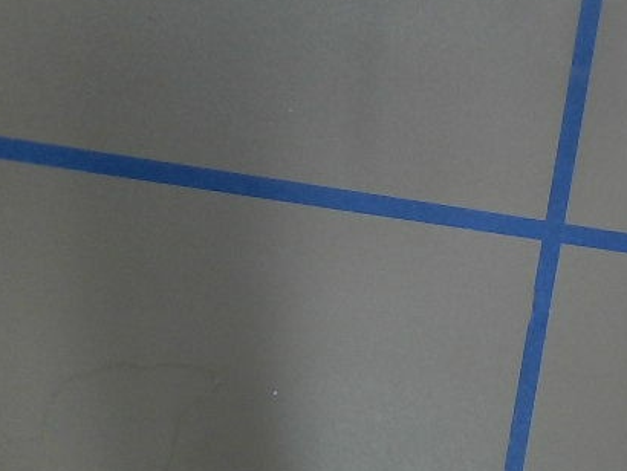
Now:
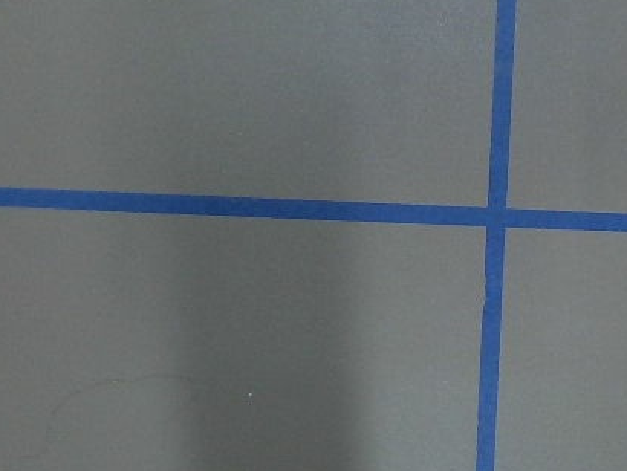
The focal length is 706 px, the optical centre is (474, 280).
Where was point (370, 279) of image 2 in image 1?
[415, 282]
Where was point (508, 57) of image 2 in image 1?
[586, 63]
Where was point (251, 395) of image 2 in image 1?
[275, 393]
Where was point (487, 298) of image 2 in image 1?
[532, 314]
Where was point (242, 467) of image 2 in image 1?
[258, 466]
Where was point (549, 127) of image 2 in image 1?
[618, 144]
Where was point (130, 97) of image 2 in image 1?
[169, 53]
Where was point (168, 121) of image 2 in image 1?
[211, 87]
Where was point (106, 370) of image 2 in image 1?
[116, 354]
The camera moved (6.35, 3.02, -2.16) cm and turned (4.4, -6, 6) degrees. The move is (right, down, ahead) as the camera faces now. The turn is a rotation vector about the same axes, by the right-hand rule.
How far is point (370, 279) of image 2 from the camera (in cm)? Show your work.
Match in image 1: (415, 282)
Lens distortion: small
Corrected for the turn = (415, 282) rotated by (-4.4, 6, -6) degrees = (492, 338)
Disparity in x = 492 - 370 = 122 px
Pixels from centre = 492 - 474 = 18 px
Depth = (focal length * move right - pixels from centre * move ahead) / disparity = (706 * 6.35 - 18 * (-2.16)) / 122 = (4483.1 - (-38.88)) / 122 = 4521.98 / 122 = 37.1 cm
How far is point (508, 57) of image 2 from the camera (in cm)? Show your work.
Match in image 1: (586, 63)
Lens distortion: small
Corrected for the turn = (586, 63) rotated by (-4.4, 6, -6) degrees = (639, 103)
Disparity in x = 639 - 508 = 131 px
Pixels from centre = 639 - 474 = 165 px
Depth = (focal length * move right - pixels from centre * move ahead) / disparity = (706 * 6.35 - 165 * (-2.16)) / 131 = (4483.1 - (-356.4)) / 131 = 4839.5 / 131 = 36.9 cm
